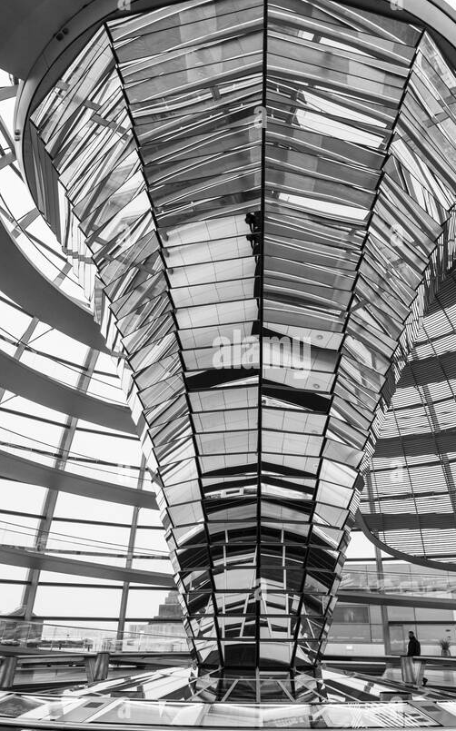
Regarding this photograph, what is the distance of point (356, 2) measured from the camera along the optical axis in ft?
37.4

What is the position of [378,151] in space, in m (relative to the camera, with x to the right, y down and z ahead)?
(2.52, -3.57, 11.78)

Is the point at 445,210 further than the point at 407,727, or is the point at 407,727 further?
the point at 445,210

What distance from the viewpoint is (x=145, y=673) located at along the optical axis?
14246 mm

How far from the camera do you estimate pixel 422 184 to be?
12692 millimetres

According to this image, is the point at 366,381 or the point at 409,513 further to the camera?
the point at 409,513

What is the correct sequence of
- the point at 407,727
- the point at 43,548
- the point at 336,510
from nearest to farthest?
the point at 407,727 < the point at 336,510 < the point at 43,548

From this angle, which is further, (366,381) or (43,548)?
(43,548)

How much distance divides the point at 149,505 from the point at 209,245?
68.4 ft

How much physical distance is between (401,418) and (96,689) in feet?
75.9

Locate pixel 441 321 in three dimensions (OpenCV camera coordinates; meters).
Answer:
(8.23, -1.66, 26.80)

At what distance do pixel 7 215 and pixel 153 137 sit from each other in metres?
7.31

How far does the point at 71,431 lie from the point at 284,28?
78.8 ft

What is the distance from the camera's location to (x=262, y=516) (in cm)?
1278

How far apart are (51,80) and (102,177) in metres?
1.89

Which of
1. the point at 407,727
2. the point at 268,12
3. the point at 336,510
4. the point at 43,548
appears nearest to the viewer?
the point at 407,727

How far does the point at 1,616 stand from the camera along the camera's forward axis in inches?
1047

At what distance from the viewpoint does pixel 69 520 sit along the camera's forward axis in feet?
106

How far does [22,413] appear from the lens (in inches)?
1210

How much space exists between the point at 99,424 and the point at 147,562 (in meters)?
6.42

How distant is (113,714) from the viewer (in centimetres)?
652

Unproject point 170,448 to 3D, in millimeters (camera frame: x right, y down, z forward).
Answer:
(-1128, 1646, 13862)

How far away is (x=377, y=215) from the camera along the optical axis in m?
12.4
